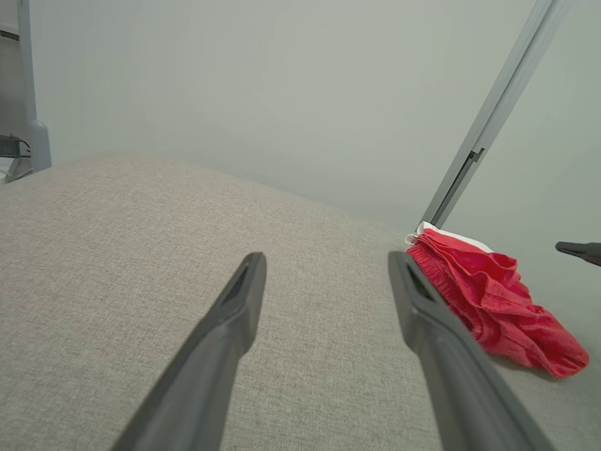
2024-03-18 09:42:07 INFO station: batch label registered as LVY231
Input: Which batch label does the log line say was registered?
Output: The registered batch label is LVY231.
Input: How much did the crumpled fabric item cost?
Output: The photo can't show what it cost, so I can't tell.
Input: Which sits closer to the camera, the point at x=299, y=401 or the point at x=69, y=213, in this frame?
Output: the point at x=299, y=401
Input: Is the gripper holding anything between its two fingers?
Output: No, the space between the fingers is empty.
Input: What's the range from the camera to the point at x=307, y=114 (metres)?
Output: 0.70m
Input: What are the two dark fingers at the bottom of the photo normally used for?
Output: Gripping and picking up objects.
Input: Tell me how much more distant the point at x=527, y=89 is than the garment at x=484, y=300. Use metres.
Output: 0.39m
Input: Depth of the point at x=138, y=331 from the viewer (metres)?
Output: 0.21m
